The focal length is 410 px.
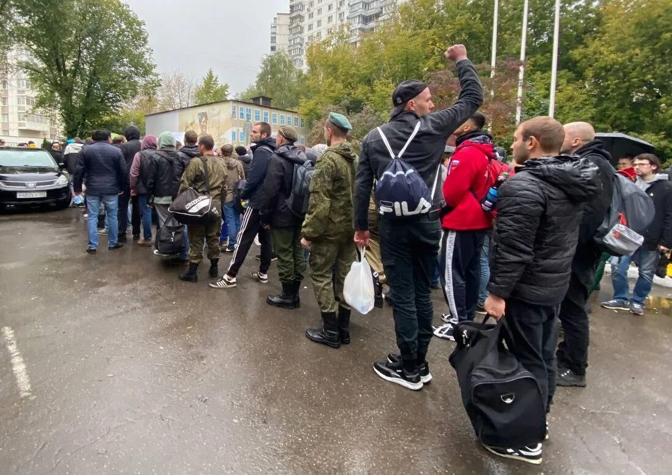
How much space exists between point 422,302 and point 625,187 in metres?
3.81

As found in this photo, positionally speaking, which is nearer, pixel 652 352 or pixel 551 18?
pixel 652 352

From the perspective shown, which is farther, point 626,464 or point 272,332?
point 272,332

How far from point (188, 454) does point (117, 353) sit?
1.55 metres

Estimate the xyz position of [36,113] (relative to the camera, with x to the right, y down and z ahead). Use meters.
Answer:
(-25.62, -10.58, 35.09)

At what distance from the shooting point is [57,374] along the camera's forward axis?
10.3 feet

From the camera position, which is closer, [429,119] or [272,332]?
[429,119]

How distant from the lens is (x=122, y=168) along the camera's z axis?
6867 mm

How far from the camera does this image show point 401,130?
300 cm

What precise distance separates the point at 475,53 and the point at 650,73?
47.4 feet

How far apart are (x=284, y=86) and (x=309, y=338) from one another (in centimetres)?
5680

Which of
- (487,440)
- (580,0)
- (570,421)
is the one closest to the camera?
(487,440)

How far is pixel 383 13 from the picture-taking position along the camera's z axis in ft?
225

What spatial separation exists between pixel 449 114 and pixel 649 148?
3974mm

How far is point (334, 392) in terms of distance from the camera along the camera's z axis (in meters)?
3.11

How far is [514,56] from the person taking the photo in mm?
23828

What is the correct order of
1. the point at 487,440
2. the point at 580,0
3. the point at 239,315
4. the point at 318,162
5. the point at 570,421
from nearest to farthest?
the point at 487,440, the point at 570,421, the point at 318,162, the point at 239,315, the point at 580,0

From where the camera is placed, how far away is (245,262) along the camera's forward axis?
6.82 meters

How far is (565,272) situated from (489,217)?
146cm

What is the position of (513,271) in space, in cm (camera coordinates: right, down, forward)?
(99, 19, 229)

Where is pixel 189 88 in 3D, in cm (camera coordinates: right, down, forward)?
(-2008, -2042, 5628)

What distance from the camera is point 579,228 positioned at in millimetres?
3291

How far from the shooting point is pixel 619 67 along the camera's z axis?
1755cm
